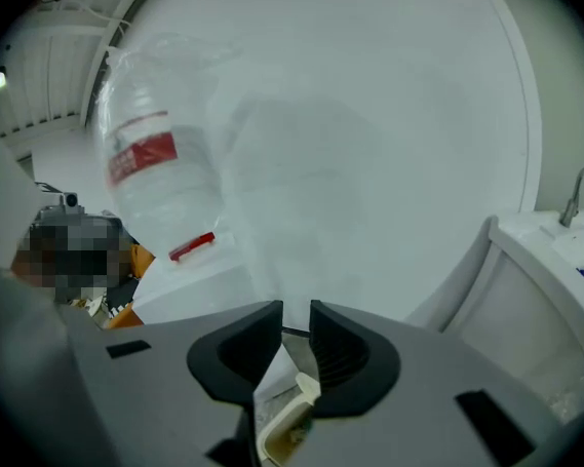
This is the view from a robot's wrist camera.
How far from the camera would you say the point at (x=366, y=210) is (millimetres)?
Around 445 mm.
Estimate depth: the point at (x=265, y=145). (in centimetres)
Around 45.8 cm.
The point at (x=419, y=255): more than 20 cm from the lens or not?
Yes.
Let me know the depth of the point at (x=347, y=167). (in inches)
Around 16.2 in.
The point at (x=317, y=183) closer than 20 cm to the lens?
No.
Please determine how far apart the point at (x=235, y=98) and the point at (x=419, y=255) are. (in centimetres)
Around 83.9 cm.
